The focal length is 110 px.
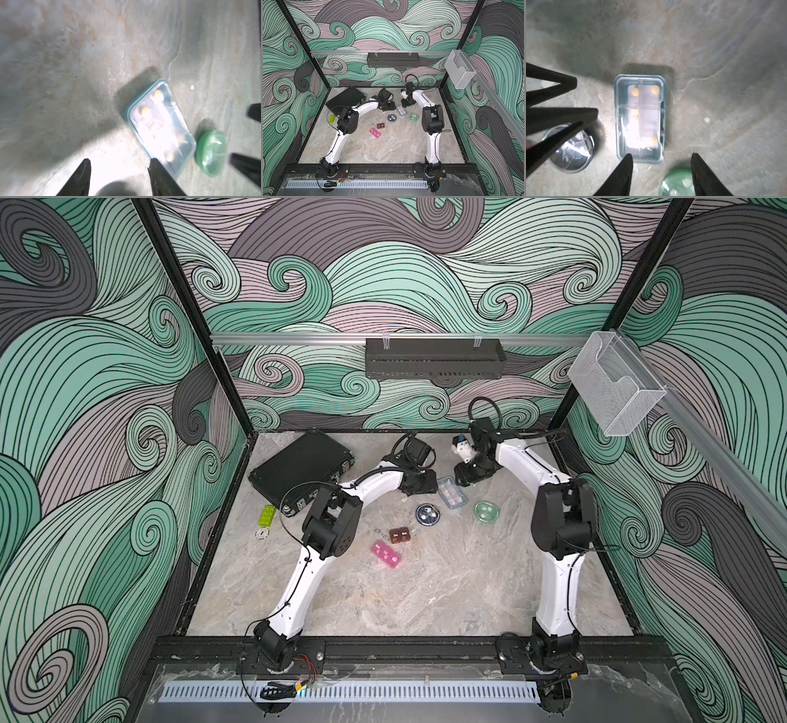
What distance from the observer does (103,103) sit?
4.71 inches

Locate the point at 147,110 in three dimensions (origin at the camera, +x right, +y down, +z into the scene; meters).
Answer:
(0.022, 0.017, 0.150)

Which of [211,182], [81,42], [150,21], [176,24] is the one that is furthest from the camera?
[211,182]

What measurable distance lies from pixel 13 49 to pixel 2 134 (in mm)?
65

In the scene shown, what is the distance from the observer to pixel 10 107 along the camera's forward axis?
0.265 ft

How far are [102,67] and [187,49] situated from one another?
151 mm

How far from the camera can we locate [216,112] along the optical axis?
23.9 cm

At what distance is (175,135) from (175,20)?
16.6cm

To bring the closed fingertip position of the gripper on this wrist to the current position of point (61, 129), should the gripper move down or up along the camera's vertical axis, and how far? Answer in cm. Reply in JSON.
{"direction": "up", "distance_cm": 2.3}

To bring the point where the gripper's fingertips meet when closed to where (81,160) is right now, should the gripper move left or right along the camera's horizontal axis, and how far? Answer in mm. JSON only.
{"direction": "left", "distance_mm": 42}

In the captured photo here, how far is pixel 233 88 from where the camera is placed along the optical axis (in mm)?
274

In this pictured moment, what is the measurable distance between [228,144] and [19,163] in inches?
14.31

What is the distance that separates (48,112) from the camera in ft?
0.308

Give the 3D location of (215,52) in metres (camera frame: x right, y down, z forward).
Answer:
(0.164, -0.083, 0.232)

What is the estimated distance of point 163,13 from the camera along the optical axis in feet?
0.534

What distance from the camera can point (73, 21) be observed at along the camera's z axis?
10.4cm

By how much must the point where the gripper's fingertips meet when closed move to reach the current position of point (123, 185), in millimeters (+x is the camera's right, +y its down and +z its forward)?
(0, 49, 39)

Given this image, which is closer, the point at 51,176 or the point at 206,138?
the point at 51,176

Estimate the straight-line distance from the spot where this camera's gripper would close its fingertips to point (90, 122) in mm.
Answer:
47

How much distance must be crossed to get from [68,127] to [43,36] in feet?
0.267

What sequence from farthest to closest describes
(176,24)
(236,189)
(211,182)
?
(236,189) → (211,182) → (176,24)

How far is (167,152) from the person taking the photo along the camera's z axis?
17.0cm

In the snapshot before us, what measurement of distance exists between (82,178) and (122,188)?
87 mm

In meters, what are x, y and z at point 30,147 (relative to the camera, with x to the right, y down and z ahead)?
(-0.087, 0.040, 0.088)

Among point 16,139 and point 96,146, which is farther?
point 96,146

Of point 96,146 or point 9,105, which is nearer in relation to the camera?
point 9,105

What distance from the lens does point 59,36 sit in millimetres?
98
